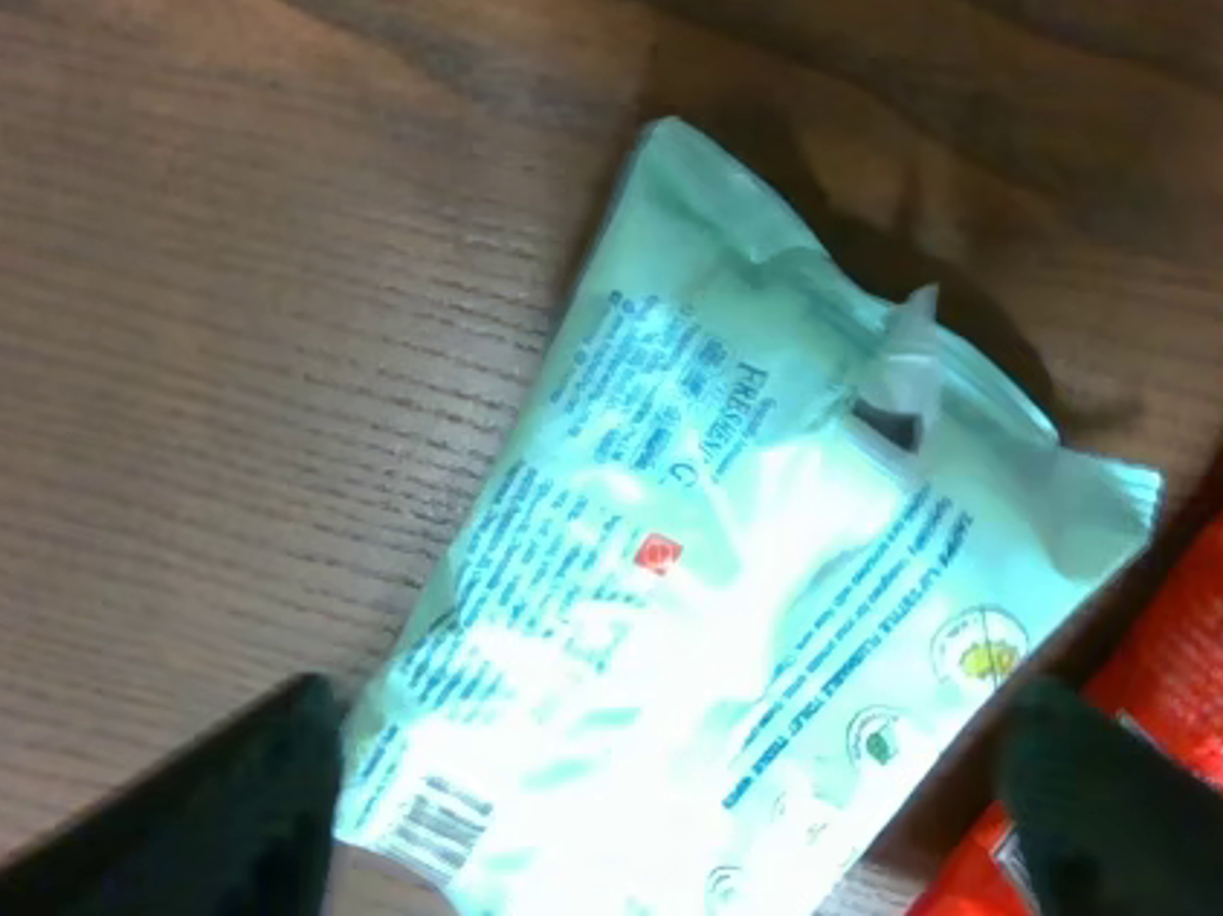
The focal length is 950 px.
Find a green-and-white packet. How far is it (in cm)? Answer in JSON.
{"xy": [789, 534], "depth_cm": 11.9}
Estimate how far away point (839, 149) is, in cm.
13.0
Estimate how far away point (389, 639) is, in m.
0.16
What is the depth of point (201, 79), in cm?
13.6
